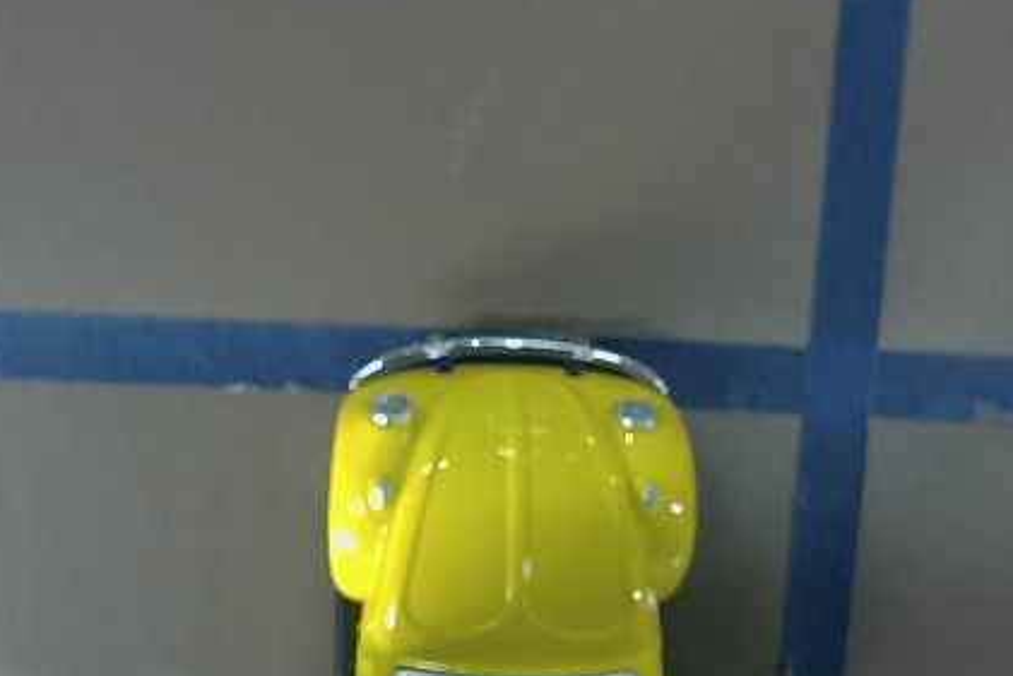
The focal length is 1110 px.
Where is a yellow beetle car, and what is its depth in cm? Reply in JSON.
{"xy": [511, 511], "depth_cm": 14.3}
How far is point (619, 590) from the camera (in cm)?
14.0
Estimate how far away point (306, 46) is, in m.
0.15
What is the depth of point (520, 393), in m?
0.15
